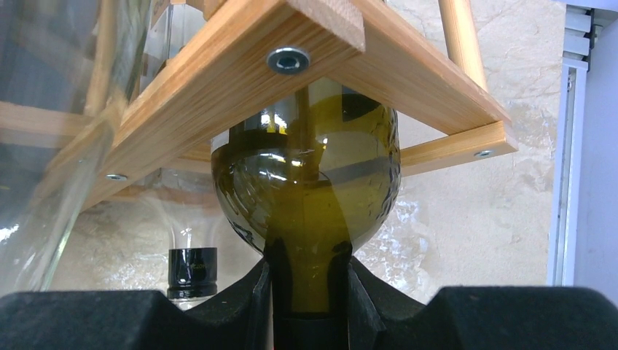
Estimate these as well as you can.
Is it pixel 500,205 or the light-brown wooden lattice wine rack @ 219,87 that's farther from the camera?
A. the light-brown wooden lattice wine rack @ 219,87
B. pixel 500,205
B. pixel 500,205
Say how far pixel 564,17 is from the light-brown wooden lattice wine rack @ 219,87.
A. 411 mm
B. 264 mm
A. 411 mm
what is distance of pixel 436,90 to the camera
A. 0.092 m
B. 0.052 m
A. 0.092 m
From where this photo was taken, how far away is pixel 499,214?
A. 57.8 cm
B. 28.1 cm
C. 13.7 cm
B. 28.1 cm
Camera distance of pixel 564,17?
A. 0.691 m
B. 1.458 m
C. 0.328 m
C. 0.328 m
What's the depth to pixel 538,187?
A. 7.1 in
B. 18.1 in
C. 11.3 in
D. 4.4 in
C. 11.3 in
